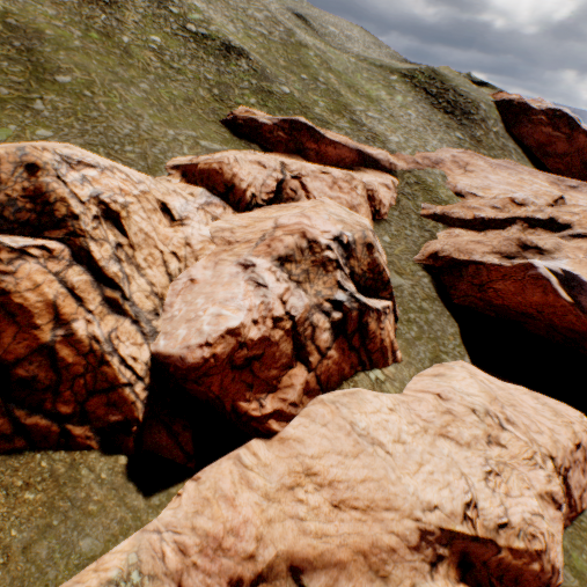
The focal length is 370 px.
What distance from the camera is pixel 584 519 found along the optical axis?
70.0 ft

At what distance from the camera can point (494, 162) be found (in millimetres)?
48885

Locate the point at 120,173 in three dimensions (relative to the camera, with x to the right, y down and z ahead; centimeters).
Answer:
(-878, -612, 1818)

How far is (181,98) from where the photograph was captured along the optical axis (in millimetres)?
33910

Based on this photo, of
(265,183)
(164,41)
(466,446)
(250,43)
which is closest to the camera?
(466,446)

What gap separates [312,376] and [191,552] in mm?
8324

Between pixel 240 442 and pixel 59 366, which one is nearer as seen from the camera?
pixel 59 366

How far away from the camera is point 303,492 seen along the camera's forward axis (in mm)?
14658

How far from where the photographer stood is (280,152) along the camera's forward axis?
3498cm

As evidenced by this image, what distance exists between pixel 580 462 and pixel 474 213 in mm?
21948

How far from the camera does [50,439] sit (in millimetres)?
13511

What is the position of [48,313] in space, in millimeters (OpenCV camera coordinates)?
(-9283, 738, 13375)

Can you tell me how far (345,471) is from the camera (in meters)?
15.5

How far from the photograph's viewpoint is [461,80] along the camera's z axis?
65.2 meters

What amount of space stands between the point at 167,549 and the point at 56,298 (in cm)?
994

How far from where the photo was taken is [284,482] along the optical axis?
48.3ft

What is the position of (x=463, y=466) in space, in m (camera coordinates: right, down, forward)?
(7.59, 7.75, 17.31)

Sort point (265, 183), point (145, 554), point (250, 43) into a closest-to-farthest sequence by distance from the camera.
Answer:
point (145, 554), point (265, 183), point (250, 43)

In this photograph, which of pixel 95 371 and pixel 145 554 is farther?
pixel 95 371

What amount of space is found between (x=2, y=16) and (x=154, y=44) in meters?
12.9

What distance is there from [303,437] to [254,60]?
140 ft

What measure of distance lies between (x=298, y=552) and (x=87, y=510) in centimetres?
776

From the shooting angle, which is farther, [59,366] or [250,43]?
[250,43]
